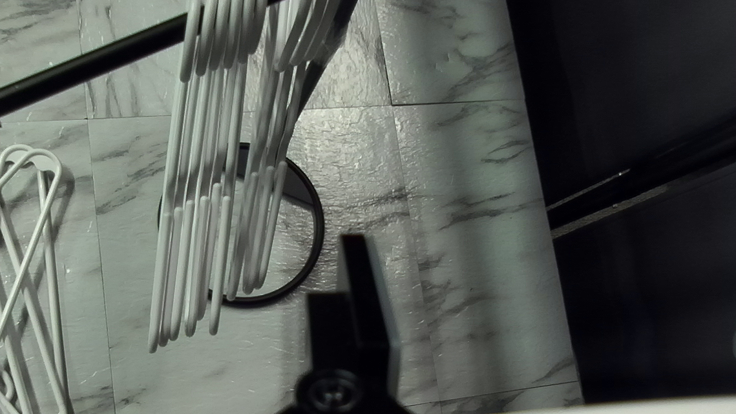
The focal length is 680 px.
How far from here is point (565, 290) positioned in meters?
0.923

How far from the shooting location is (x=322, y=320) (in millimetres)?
126

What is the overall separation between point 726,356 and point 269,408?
1.480 feet

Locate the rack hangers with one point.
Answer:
(210, 168)

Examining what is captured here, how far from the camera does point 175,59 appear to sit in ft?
2.213

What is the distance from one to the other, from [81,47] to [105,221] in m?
0.171

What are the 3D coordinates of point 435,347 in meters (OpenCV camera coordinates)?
(0.066, 0.140, 0.687)

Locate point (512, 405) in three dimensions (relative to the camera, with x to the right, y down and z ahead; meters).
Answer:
(0.143, 0.200, 0.696)

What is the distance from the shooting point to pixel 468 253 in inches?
28.61

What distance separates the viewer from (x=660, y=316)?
0.786 metres

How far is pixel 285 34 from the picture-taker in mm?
367

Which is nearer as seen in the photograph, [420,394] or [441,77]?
[420,394]

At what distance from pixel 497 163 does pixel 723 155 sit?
0.668 ft

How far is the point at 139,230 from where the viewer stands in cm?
61.9

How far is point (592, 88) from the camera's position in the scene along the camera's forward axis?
87.1 centimetres

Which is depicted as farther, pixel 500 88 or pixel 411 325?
pixel 500 88

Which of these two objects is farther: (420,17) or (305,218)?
(420,17)

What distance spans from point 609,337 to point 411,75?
15.56 inches
